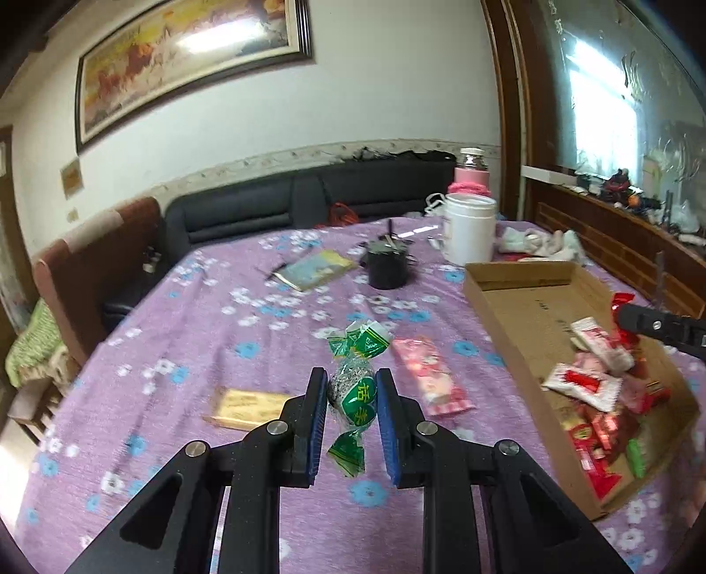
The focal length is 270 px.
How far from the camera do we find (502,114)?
1.11 metres

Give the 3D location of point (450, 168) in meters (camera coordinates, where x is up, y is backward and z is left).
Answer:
(0.779, -1.331, -0.581)

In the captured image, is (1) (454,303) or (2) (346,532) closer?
(2) (346,532)

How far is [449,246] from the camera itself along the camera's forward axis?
0.41m

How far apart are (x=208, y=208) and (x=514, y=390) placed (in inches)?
60.86

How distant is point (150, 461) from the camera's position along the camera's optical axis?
6.15 inches

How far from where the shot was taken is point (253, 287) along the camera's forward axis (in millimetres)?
406

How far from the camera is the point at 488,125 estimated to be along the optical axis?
1.34m

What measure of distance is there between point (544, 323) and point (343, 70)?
167.2 centimetres

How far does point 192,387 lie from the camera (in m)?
0.23

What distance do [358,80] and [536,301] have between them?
1601 millimetres

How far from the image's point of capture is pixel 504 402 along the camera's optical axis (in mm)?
189

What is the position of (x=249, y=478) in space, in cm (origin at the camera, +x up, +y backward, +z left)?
(-4.4, -5.5, 2.5)

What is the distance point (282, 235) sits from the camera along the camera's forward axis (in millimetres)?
585

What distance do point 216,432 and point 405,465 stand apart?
18.7 centimetres

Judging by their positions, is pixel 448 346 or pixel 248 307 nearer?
pixel 448 346

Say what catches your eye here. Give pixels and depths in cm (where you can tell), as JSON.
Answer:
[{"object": "yellow packet", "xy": [247, 409], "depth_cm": 20.2}, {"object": "pink packet", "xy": [429, 384], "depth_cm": 20.4}, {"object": "box", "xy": [494, 304]}, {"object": "notebook", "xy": [315, 270], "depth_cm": 42.2}]

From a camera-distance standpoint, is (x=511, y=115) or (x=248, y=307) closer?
(x=248, y=307)
